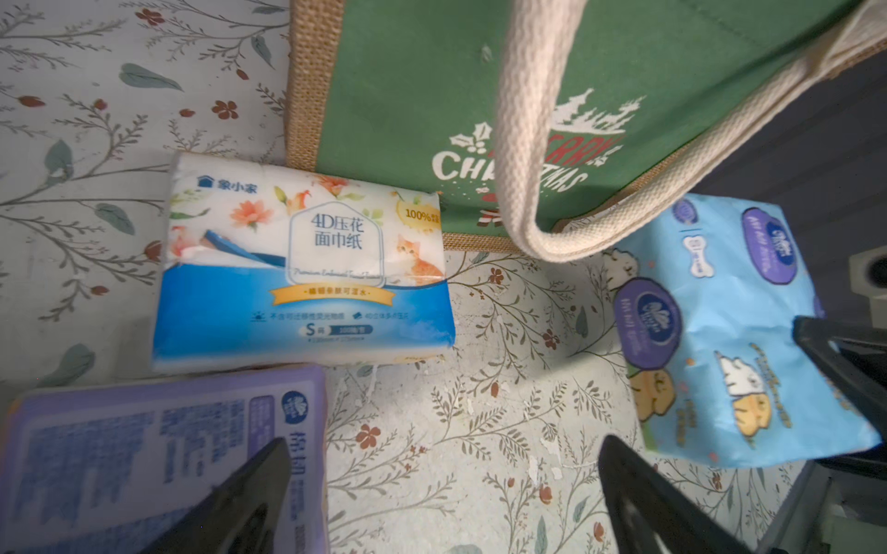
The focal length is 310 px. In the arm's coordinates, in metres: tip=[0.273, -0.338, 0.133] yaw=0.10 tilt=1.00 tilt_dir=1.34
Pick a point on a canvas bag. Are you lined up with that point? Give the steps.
Canvas bag: pixel (629, 79)
Spot straight below the gripper: (356, 445)
Error right in the image ≈ 0.054 m
Error up in the image ≈ 0.123 m
Image right, in the arm's axes = (cos(yaw), sin(yaw)) = (cos(0.10), sin(0.10)) = (0.995, 0.100)
Image up, in the arm's axes = (-sin(yaw), cos(yaw)) = (-0.100, 0.995)
Move = error right * image right + error up * image up = 0.054 * (0.995, 0.100) + 0.123 * (-0.100, 0.995) = (0.041, 0.128) m
Target = tip + move = (0.273, -0.338) + (0.041, 0.128) = (0.314, -0.210) m
Length of the move = sqrt(0.041^2 + 0.128^2) = 0.134 m
Lined up (within 0.02 m)? 0.134 >= 0.02, so no
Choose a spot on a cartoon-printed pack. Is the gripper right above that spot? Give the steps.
Cartoon-printed pack: pixel (709, 283)
Spot straight below the gripper: (356, 445)
Error right in the image ≈ 0.142 m
Error up in the image ≈ 0.071 m
Image right, in the arm's axes = (cos(yaw), sin(yaw)) = (cos(0.10), sin(0.10)) = (0.995, 0.100)
Image up, in the arm's axes = (-sin(yaw), cos(yaw)) = (-0.100, 0.995)
Move = error right * image right + error up * image up = 0.142 * (0.995, 0.100) + 0.071 * (-0.100, 0.995) = (0.134, 0.085) m
Target = tip + move = (0.273, -0.338) + (0.134, 0.085) = (0.407, -0.253) m
Length of the move = sqrt(0.134^2 + 0.085^2) = 0.159 m
Lined up (within 0.02 m)? 0.159 >= 0.02, so no
